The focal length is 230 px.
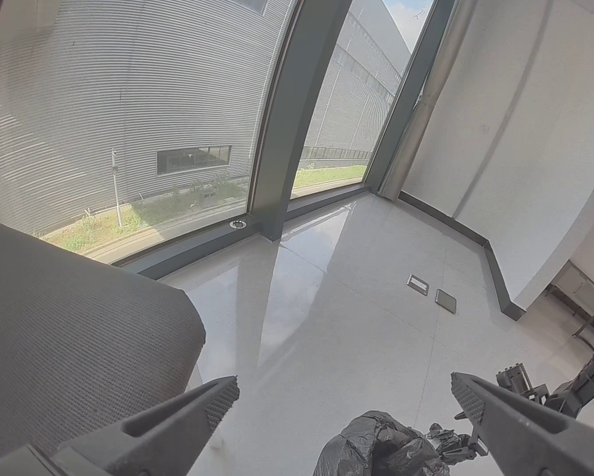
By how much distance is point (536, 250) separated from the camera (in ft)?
3.019

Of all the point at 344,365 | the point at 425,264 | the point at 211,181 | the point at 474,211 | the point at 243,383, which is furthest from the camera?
the point at 474,211

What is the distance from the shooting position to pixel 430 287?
103.0cm

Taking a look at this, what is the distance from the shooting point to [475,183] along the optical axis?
1825 millimetres

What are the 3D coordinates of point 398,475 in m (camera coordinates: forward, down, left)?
(0.206, 0.349, -0.135)

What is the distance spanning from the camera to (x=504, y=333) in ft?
2.696

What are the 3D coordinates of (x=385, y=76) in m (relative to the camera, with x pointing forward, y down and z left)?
(1.454, -1.228, -0.607)

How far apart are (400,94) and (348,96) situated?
914 millimetres

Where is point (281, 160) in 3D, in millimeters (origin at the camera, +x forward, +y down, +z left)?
(880, -300, 62)

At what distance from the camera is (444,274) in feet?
3.897

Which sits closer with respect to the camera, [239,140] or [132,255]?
[132,255]

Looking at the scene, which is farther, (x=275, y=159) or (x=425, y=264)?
(x=425, y=264)

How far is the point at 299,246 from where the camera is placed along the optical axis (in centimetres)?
106.4

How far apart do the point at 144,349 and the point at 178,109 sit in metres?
0.706

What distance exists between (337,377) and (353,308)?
29.6 cm

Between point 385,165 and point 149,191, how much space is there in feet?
6.435

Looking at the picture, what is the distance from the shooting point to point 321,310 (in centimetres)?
75.9

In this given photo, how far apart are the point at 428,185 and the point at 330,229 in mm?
1520

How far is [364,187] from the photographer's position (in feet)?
6.772

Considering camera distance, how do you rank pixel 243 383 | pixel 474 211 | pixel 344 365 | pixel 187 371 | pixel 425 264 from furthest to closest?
pixel 474 211, pixel 425 264, pixel 344 365, pixel 243 383, pixel 187 371

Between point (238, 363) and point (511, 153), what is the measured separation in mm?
2613

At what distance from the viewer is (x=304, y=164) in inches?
49.53
